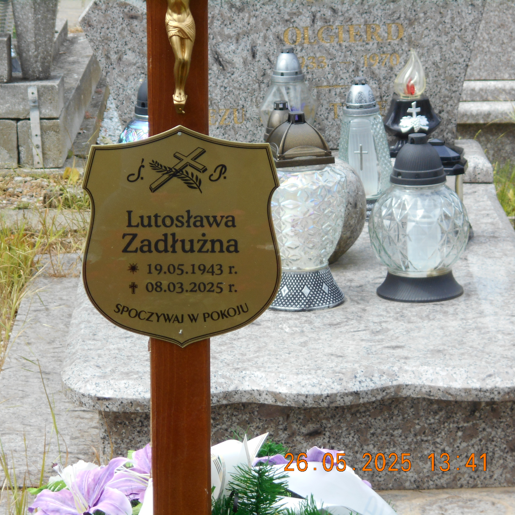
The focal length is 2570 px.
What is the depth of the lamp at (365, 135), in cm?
507.2
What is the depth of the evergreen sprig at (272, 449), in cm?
360.0
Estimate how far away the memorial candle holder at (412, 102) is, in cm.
541.0
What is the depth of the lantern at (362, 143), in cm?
507.2
